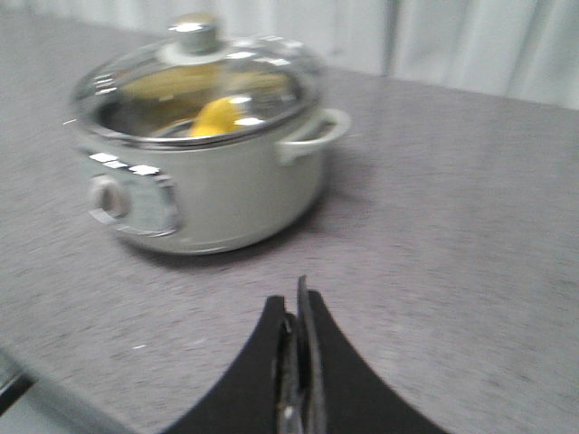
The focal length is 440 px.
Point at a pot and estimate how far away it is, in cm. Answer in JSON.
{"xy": [200, 160], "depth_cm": 35.6}
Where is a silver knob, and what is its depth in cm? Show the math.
Location: (194, 29)
Edges: (175, 36), (217, 31)
Size in the image = √((217 − 175)² + (36 − 31)²) = 42 px
Real size ≈ 3.8 cm
Depth = focal length × real size / size in the image = 440 × 3.8 / 42 = 39.8 cm
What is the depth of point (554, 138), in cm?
59.0
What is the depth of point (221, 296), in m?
0.406
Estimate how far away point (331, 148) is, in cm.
59.3
